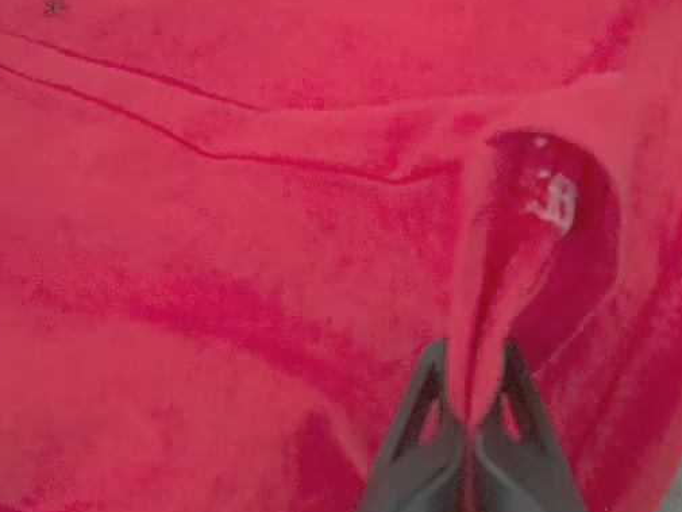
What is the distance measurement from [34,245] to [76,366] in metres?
0.03

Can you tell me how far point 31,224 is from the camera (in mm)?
142

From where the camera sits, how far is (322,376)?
12.3 centimetres

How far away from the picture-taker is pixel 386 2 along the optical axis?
13.6 cm

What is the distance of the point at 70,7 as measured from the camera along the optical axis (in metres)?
0.15

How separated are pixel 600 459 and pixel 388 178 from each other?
0.205 feet

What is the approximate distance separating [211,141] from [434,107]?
45 mm

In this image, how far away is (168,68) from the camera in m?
0.14

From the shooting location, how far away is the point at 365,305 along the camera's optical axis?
0.400 feet

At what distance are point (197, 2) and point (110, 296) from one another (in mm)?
64

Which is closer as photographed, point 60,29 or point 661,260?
point 661,260

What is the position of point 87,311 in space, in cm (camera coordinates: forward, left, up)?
(13.8, 4.8, -1.1)

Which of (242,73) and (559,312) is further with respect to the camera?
(242,73)

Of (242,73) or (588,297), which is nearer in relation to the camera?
(588,297)

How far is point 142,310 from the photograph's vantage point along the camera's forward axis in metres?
0.14

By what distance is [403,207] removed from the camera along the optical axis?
0.407 feet

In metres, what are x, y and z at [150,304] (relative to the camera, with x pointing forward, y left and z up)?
(0.134, 0.036, -0.009)

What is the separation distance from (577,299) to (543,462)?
38 mm

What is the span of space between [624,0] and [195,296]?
100 mm

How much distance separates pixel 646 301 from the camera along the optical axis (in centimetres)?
11.0

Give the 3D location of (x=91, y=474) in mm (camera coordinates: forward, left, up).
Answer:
(130, 45, -40)
